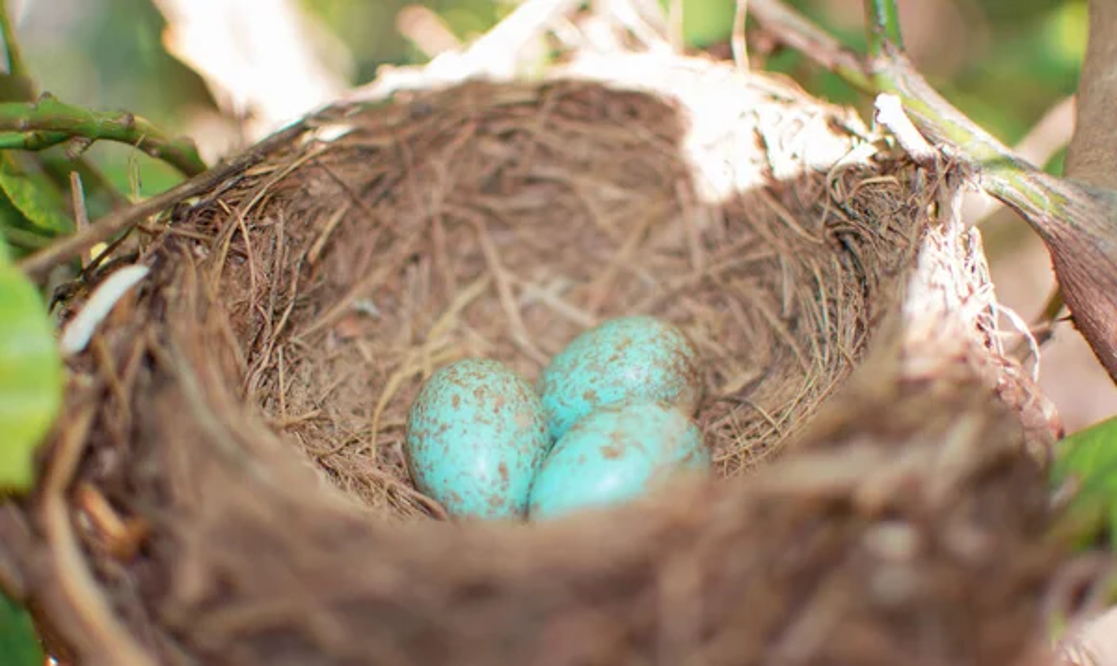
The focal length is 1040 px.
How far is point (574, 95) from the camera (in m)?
0.221
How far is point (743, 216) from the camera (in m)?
0.213
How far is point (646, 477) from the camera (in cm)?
16.0
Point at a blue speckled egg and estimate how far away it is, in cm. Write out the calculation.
Position in the image: (617, 458)
Opposite edges: (531, 492), (697, 426)
Size in pixels = sqrt((697 - 531)^2 + (492 - 426)^2) = 179 px
Actual size: about 2.8 cm
Distance from the camera = focal length * actual size / size in pixels = 1040 * 2.8 / 179 = 16.3 cm
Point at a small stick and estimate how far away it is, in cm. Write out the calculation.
Position in the image: (149, 207)
Opposite edges: (23, 270), (306, 125)
Size in pixels = sqrt((306 - 23)^2 + (270 - 125)^2) = 318 px
Actual size: about 4.7 cm
Distance from the camera = focal length * actual size / size in pixels = 1040 * 4.7 / 318 = 15.4 cm
